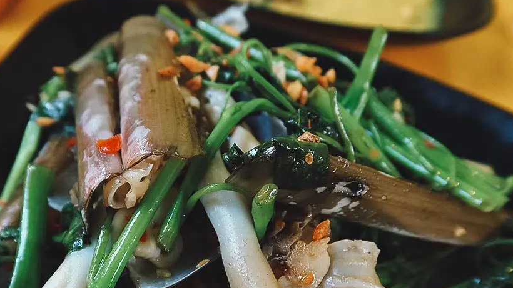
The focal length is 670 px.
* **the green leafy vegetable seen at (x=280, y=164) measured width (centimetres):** 1.5
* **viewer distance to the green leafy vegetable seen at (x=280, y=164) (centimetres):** 19.6
